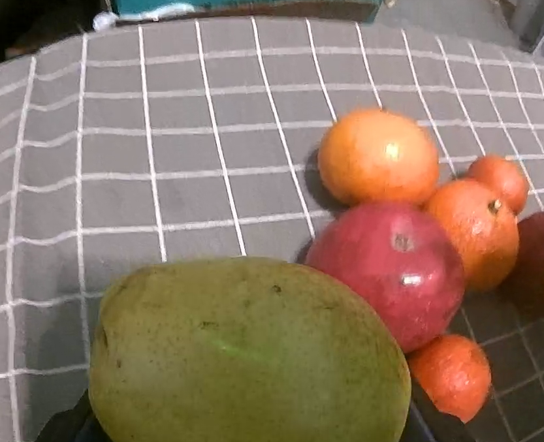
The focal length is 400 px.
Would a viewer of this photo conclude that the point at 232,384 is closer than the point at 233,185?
Yes

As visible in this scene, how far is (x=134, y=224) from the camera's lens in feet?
0.630

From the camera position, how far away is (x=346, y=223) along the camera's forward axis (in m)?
0.170

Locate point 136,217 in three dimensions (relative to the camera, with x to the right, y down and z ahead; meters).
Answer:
(-0.068, -0.003, 0.194)

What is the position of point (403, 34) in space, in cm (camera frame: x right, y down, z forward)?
(11.0, -15.7, 29.5)

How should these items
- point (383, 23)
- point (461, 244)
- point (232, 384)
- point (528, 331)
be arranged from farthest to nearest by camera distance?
point (383, 23)
point (528, 331)
point (461, 244)
point (232, 384)

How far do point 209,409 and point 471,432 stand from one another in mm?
178

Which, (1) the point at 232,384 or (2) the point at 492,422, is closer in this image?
(1) the point at 232,384

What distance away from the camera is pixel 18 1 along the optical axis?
1.537 feet

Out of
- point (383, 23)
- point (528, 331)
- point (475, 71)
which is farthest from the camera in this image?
point (383, 23)

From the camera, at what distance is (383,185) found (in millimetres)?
187

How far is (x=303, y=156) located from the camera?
0.800 ft

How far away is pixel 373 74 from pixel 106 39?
197 mm

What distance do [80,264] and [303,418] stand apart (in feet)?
0.473

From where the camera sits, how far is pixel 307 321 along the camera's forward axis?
0.237 ft

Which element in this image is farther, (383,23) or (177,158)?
(383,23)

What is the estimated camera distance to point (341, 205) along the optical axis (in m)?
0.232

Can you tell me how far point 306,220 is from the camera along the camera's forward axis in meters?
0.223

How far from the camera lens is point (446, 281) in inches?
5.95

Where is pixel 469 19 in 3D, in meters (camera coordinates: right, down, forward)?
(0.692, -0.723, 1.159)

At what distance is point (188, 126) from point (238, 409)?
19.8 cm

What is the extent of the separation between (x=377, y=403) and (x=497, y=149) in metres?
0.285

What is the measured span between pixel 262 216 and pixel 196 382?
15.6 cm
